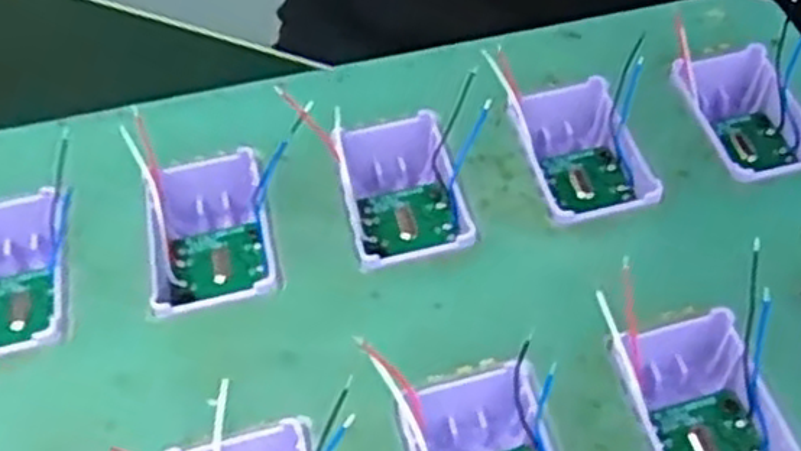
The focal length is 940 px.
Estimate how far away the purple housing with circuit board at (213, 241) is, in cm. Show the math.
Opposite edges: (192, 162), (218, 305)
Physical size ≈ 2.4 cm
Apparent size = √((218 - 192)² + (305 - 162)²) = 145 px
Depth = focal length · physical size / apparent size = 940 · 2.4 / 145 = 15.6 cm
